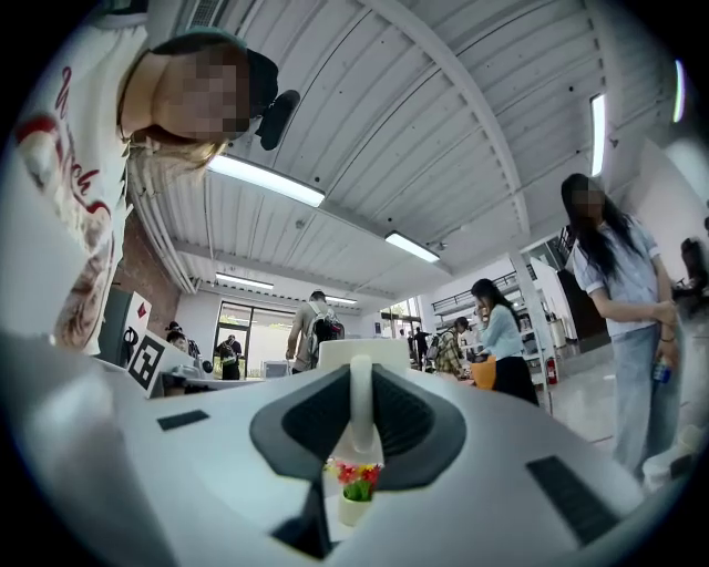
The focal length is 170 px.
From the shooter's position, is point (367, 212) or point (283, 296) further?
point (283, 296)

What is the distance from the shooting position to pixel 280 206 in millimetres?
2059

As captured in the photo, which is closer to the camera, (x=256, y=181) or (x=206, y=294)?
(x=256, y=181)

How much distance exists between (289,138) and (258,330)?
16.307ft

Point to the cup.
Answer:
(355, 512)

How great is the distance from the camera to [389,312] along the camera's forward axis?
537.0cm

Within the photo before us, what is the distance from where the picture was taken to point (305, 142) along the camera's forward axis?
4.427ft

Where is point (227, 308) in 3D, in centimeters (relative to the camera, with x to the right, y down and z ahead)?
(-398.2, 77.4, 425.8)

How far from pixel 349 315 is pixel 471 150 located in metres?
5.088

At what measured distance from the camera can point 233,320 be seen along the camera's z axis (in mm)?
4241

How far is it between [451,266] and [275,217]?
3931mm

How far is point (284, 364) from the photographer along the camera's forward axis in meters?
1.944

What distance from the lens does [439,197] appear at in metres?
2.066

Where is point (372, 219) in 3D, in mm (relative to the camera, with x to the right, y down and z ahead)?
(197, -951, 2430)

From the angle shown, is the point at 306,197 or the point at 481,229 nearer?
the point at 306,197

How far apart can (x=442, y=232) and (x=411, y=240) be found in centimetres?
89.0

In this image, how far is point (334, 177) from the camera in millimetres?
1765

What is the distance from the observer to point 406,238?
2249 millimetres
